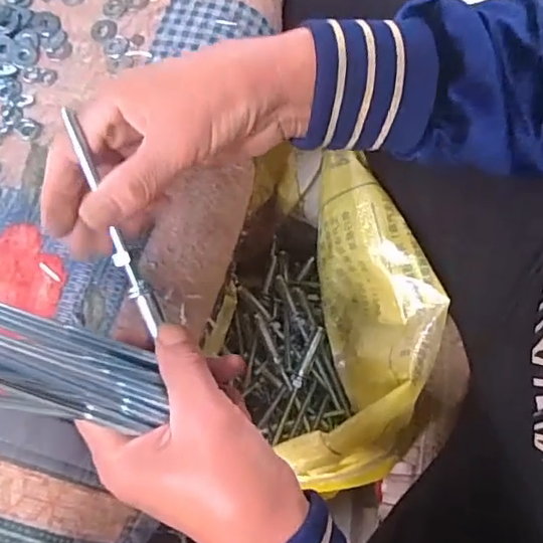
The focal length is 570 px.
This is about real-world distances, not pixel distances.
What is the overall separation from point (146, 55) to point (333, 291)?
0.242 m

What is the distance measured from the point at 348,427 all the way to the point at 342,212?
18.5 centimetres

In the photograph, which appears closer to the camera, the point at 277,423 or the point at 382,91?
the point at 382,91

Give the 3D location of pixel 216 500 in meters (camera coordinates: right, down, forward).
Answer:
(-0.023, 0.097, 0.242)

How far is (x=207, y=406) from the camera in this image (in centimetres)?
25.4

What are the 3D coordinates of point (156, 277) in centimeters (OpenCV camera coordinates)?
(-7.1, 0.3, 35.1)

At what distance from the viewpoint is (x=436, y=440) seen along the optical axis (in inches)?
18.55

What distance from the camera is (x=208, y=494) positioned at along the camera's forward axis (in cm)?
24.2

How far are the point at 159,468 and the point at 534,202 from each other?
0.322m

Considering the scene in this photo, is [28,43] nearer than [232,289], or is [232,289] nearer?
[28,43]

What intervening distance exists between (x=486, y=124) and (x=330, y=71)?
0.084 m

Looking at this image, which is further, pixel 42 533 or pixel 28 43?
pixel 28 43

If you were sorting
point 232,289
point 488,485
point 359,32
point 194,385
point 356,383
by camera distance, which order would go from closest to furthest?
point 194,385 < point 359,32 < point 488,485 < point 356,383 < point 232,289

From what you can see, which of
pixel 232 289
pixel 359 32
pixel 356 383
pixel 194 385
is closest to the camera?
pixel 194 385

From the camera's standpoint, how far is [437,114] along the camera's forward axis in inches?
11.50

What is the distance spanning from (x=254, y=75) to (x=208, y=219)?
133 mm

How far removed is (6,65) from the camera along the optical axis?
1.358 feet

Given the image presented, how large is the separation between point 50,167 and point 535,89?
0.251 metres

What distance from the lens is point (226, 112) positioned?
0.266 m

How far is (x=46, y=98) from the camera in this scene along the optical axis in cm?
40.1

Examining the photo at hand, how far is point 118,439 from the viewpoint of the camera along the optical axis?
0.252 m

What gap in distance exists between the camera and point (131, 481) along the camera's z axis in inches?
9.78

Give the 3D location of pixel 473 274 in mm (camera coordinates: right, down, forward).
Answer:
(157, 2, 444)
